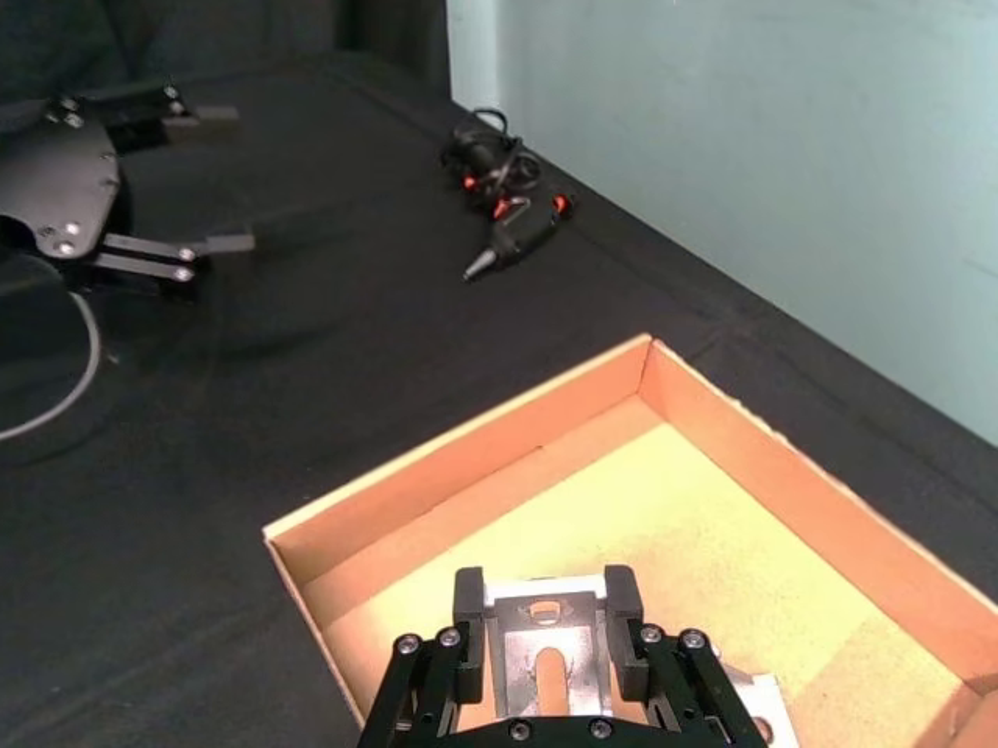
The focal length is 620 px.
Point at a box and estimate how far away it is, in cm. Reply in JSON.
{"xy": [629, 463], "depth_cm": 30.2}
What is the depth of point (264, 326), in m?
0.363
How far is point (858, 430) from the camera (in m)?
0.324
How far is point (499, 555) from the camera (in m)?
0.264
